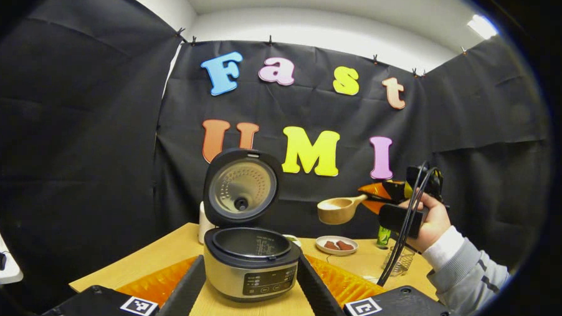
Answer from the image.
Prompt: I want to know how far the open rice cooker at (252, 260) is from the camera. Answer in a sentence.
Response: The distance from the camera to the open rice cooker at (252, 260) is 36.7cm.

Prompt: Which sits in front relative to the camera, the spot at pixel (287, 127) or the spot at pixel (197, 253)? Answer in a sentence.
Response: Between the spot at pixel (287, 127) and the spot at pixel (197, 253), the lens is nearest to the spot at pixel (197, 253).

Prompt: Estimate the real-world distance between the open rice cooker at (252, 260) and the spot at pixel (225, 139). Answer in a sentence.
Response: The 3D distance between the open rice cooker at (252, 260) and the spot at pixel (225, 139) comes to 88.5cm.

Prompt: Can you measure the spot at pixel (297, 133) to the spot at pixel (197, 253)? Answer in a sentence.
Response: The estimated distance from the spot at pixel (197, 253) to the spot at pixel (297, 133) is 91.7cm.

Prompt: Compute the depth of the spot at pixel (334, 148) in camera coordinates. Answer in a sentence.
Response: In camera coordinates, the spot at pixel (334, 148) has a depth of 120.5cm.

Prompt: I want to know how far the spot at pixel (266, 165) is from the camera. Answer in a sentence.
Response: Along the camera's viewing axis, the spot at pixel (266, 165) is 57.2cm out.

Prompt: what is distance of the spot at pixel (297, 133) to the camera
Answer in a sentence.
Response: The spot at pixel (297, 133) is at a depth of 120.0cm.

